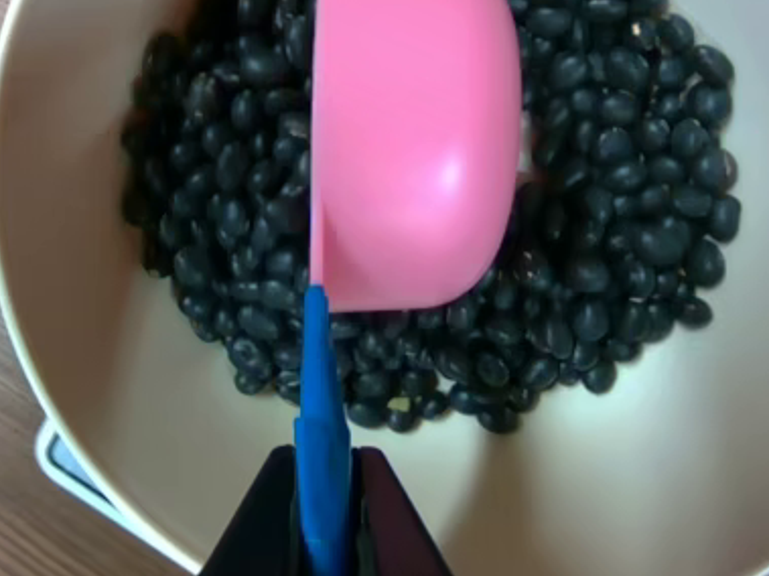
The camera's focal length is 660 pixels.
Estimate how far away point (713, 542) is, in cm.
12.1
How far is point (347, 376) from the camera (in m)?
0.168
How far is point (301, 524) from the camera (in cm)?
7.1
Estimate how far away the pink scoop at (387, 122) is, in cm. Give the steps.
Real size ≈ 3.6 cm
Opposite edges: (312, 121), (517, 125)
Size in the image = √((517 - 312)² + (125 - 121)²) = 205 px
Depth = focal length × real size / size in the image = 660 × 3.6 / 205 = 11.6 cm
